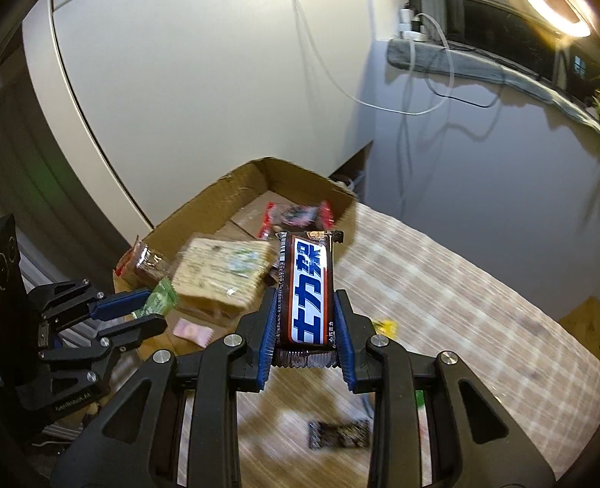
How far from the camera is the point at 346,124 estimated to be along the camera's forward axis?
1.702 feet

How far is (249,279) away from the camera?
22.1 centimetres

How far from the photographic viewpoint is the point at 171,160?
10.38 inches

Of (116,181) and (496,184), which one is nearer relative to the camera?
(116,181)

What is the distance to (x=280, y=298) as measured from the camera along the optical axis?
0.366 ft

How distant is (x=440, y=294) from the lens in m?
0.214

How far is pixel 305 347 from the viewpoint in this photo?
102 millimetres

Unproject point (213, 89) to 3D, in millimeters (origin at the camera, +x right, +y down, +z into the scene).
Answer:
(-118, -206, 252)

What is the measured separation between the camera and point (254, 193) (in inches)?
13.22

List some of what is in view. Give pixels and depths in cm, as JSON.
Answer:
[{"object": "pink candy", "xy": [192, 332], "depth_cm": 21.8}, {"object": "chocolate bar", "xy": [307, 289], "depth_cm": 11.2}]

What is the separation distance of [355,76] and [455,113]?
0.868ft

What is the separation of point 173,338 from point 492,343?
1.120 feet

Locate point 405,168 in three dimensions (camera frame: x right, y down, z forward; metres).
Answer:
(0.325, -0.229, 0.647)

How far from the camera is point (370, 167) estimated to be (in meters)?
0.747

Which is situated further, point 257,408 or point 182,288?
point 182,288

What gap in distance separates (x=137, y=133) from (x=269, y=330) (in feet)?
0.891

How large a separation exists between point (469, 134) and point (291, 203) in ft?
1.616

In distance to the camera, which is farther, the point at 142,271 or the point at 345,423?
the point at 142,271
